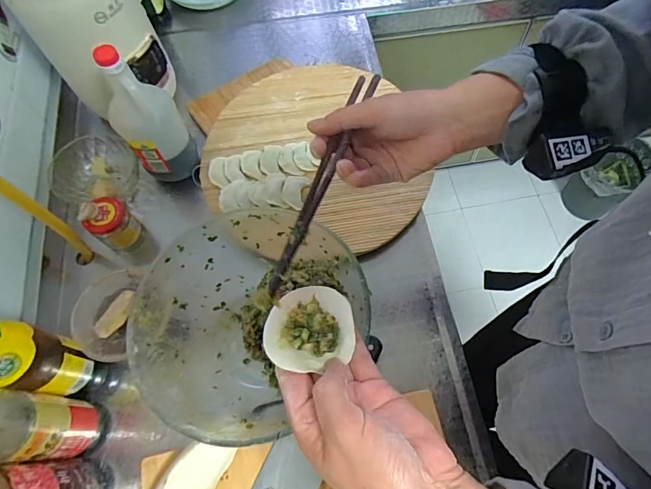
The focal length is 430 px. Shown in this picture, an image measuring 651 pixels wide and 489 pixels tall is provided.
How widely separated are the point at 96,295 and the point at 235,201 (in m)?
0.21

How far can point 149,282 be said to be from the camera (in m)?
0.52

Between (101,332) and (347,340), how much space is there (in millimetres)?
366

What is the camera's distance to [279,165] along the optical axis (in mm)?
668

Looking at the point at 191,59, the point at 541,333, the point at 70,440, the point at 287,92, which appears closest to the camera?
the point at 541,333

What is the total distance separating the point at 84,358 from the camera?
1.790ft

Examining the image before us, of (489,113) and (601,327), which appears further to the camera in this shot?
(489,113)

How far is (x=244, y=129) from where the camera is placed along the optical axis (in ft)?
2.35

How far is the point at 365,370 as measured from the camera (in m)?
0.29

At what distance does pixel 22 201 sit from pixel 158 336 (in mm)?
220

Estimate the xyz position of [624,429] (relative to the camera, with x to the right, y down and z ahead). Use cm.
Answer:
(17.9, 11.1, 24.2)

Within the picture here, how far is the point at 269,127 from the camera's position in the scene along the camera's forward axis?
71.9 centimetres

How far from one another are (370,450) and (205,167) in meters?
0.57

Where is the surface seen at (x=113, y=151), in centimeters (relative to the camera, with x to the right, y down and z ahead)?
(-34.1, -15.1, 72.8)

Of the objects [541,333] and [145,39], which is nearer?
[541,333]

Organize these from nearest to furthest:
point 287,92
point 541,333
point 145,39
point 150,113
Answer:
point 541,333 < point 150,113 < point 145,39 < point 287,92

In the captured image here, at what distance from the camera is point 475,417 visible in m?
0.54

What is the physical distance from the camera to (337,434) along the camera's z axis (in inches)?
9.50

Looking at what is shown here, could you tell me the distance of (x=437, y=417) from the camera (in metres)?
0.53

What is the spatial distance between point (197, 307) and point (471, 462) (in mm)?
402

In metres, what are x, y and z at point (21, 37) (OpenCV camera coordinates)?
(-0.450, -0.308, 0.681)

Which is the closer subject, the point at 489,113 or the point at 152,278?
the point at 489,113

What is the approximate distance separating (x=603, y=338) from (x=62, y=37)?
69.5 cm
